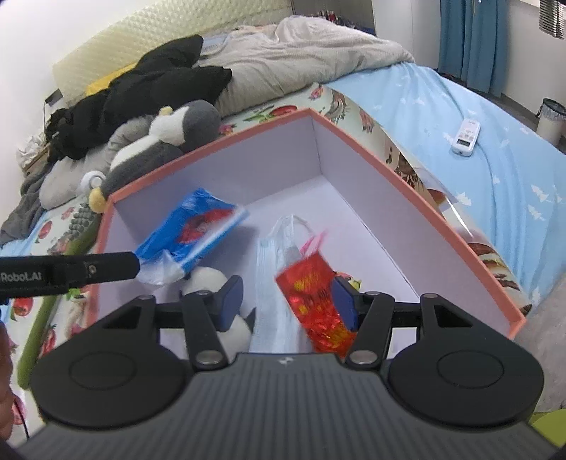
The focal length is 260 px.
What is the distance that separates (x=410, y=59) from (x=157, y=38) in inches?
63.80

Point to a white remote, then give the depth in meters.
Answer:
[467,136], 0.396 meters

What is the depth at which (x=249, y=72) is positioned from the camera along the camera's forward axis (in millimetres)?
610

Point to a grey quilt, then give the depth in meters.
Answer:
[300,53], 0.700 meters

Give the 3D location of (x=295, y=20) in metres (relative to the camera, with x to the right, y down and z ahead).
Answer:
(0.038, -0.927, 0.981)

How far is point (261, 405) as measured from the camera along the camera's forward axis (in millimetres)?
41

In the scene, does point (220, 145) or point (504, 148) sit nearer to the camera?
point (220, 145)

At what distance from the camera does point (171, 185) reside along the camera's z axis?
13.14 inches

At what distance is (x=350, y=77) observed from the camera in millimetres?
678

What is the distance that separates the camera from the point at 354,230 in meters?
0.328

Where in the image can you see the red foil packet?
[315, 304]

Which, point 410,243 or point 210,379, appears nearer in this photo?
point 210,379

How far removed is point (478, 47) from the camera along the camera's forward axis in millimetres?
1281

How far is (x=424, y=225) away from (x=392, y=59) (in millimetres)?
781

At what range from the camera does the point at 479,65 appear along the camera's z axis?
1.383m

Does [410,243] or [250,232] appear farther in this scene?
[250,232]

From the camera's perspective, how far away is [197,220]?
11.59 inches

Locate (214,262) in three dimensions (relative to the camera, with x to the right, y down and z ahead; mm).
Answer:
(-100, 60, 344)

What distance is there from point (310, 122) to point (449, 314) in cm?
32.2

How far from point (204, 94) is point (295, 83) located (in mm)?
250
